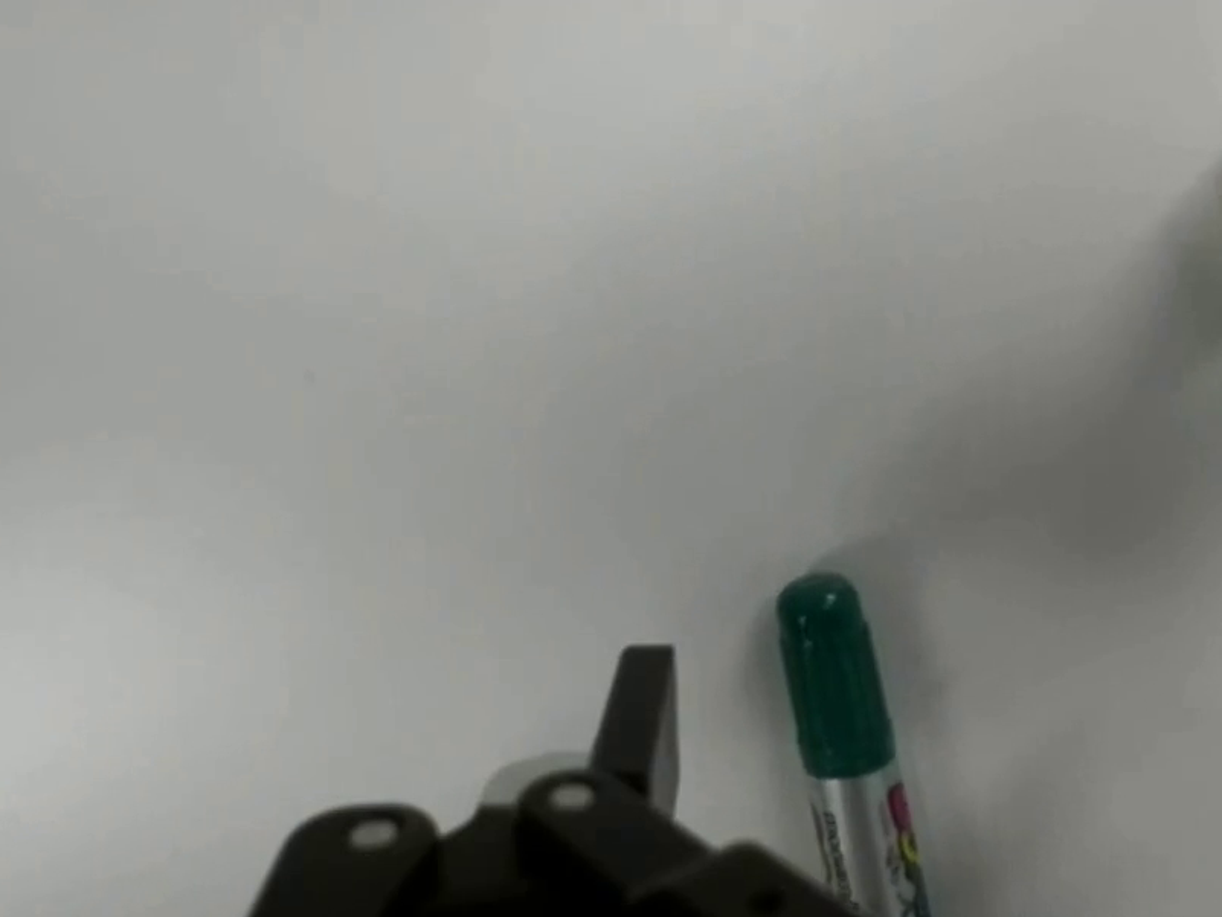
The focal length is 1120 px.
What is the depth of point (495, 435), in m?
0.20
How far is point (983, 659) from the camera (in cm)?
20.6
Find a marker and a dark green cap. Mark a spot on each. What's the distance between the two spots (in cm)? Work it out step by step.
Marker: pixel (859, 803), depth ≈ 19.7 cm
Dark green cap: pixel (845, 734), depth ≈ 19.5 cm
Difference in the image plane ≈ 1.3 cm
Depth difference = 19.7 - 19.5 = 0.2 cm
Total distance = sqrt(difference in the image plane^2 + depth difference^2) = sqrt(1.3^2 + 0.2^2) = 1.3 cm
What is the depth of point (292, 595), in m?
0.20
